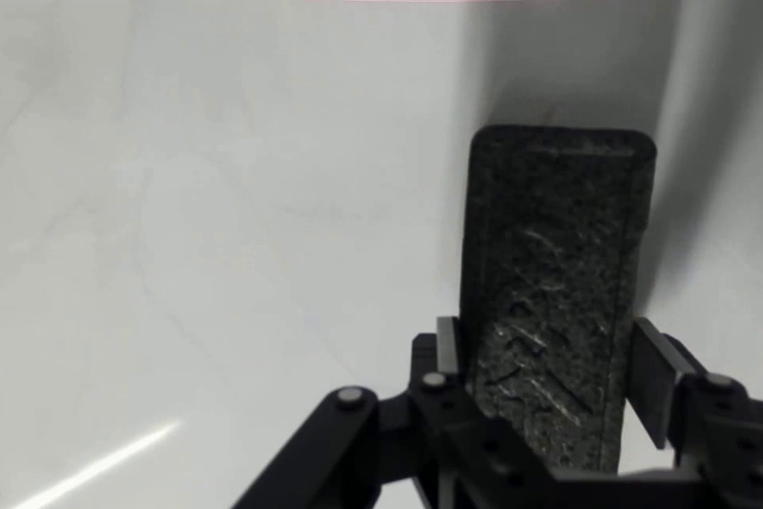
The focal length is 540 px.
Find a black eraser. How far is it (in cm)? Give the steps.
Pixel: (556, 236)
Opposite edges: (461, 284), (631, 304)
Size in pixels = √((631 − 461)² + (304 − 284)²) = 171 px
True size ≈ 4.9 cm
Distance = focal length × true size / size in pixels = 540 × 4.9 / 171 = 15.5 cm
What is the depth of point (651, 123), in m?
0.177
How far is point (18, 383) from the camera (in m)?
0.258
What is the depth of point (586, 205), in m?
0.149
